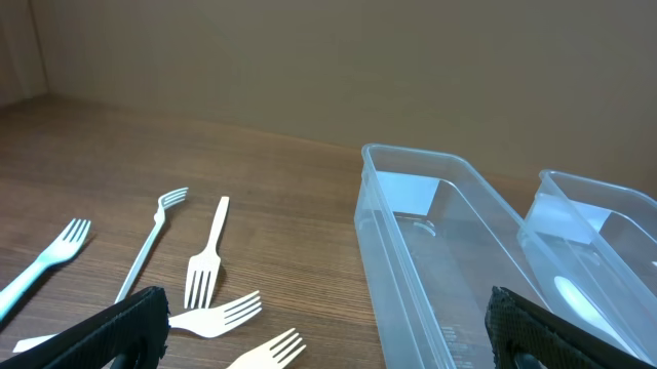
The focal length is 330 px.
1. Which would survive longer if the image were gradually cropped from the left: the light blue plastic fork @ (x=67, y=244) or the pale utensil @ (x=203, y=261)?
the pale utensil
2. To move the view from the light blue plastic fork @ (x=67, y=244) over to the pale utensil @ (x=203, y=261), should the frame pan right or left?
right
